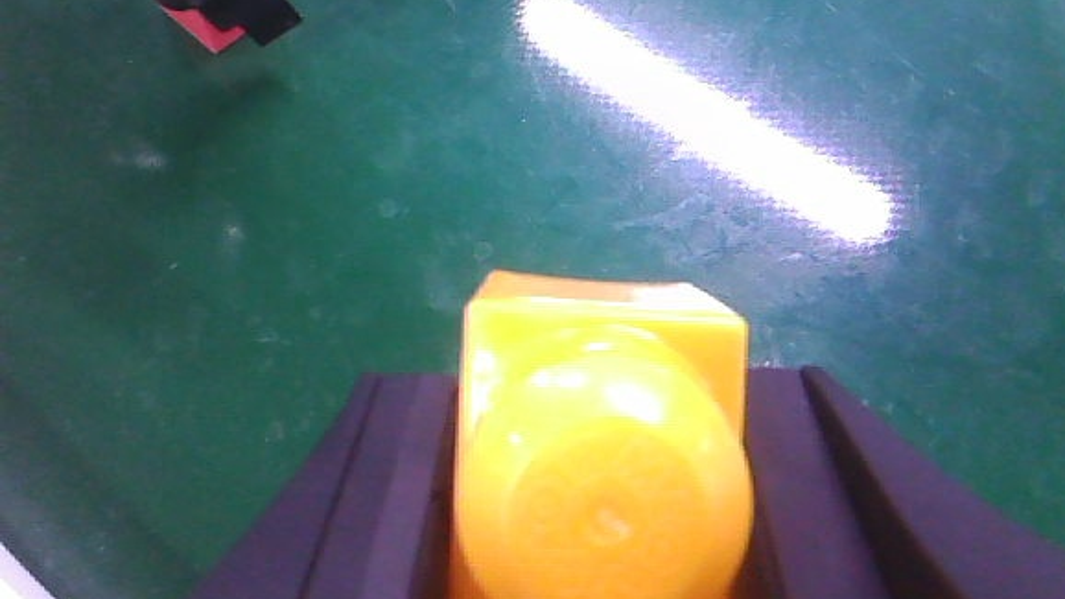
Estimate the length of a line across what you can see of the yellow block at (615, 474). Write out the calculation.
Actual span ≈ 2.8 cm
Endpoints: (455, 468), (749, 479)
Span in the image = √((749 − 455)² + (479 − 468)²) = 294 px
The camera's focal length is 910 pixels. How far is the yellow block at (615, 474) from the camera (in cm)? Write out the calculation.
Distance from the camera = focal length × actual span ÷ span in the image = 910 × 2.8 ÷ 294 = 8.7 cm
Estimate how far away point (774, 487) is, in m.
0.088
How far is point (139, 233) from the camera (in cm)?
34.7
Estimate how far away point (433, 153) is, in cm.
37.7
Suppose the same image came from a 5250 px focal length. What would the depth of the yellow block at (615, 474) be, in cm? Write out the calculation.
Distance from the camera = focal length × actual span ÷ span in the image = 5250 × 2.8 ÷ 294 = 50.0 cm
